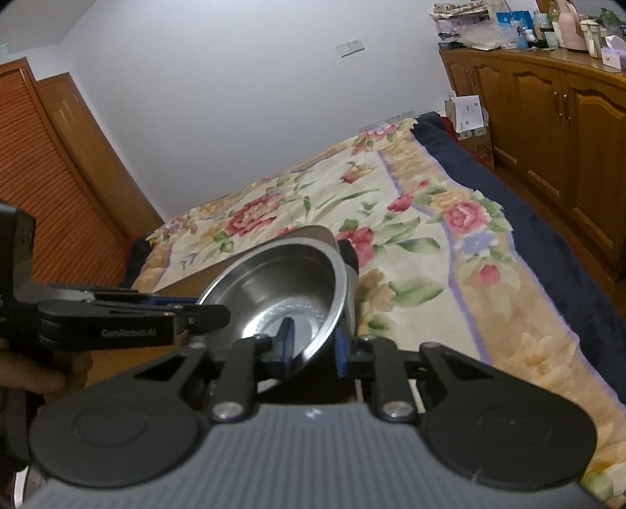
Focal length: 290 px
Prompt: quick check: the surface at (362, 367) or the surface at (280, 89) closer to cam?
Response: The surface at (362, 367)

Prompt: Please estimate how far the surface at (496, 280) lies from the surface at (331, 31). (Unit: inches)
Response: 71.7 inches

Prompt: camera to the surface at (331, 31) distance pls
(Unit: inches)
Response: 57.5 inches

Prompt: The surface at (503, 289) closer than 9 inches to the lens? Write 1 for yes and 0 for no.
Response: 0

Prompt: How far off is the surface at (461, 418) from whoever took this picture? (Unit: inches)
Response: 1.9 inches

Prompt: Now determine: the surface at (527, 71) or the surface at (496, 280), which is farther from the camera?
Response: The surface at (527, 71)

